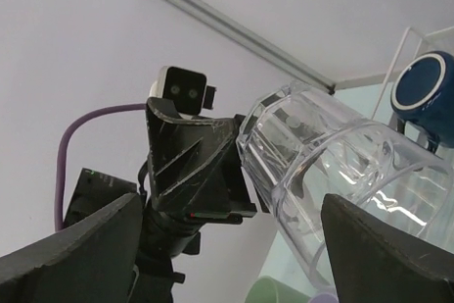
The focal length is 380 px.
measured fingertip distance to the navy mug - 0.335 meters
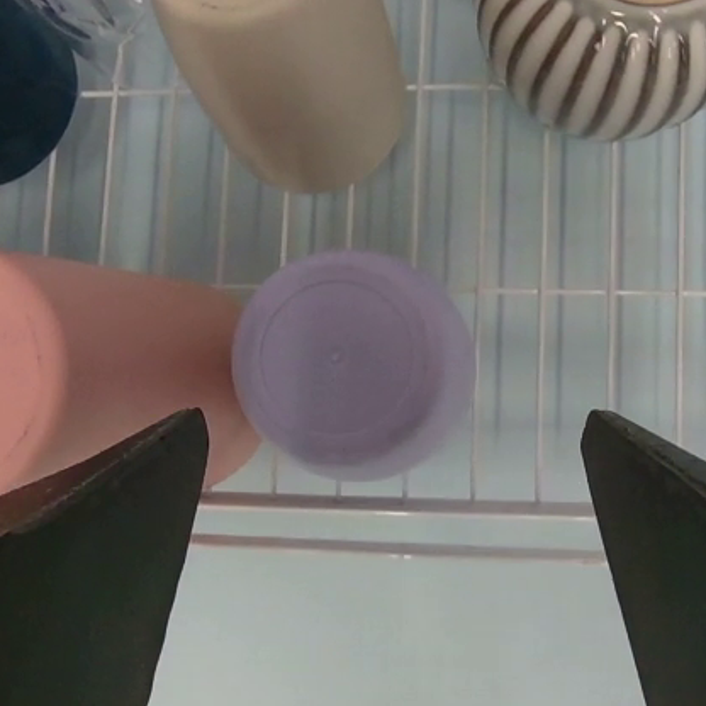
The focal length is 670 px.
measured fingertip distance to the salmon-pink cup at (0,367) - 0.085 meters
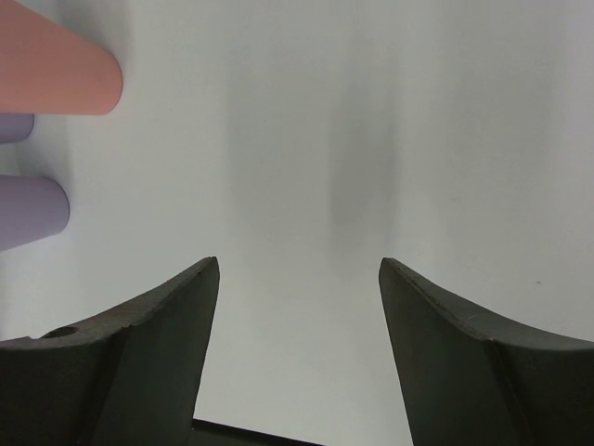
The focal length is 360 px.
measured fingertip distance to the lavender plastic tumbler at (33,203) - 0.305 meters
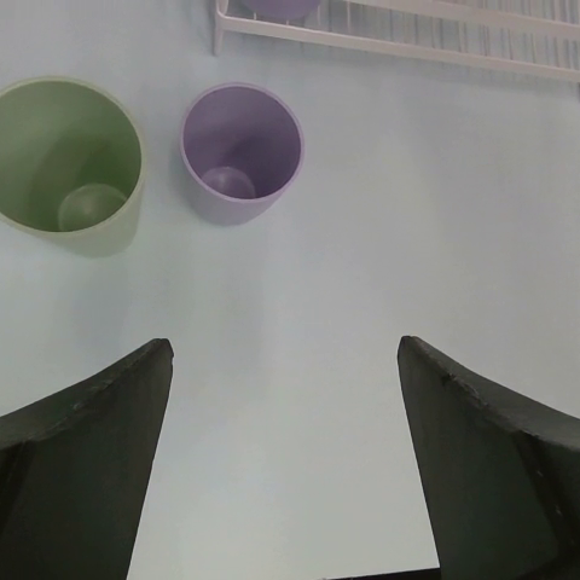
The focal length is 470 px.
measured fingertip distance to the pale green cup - 0.250 meters
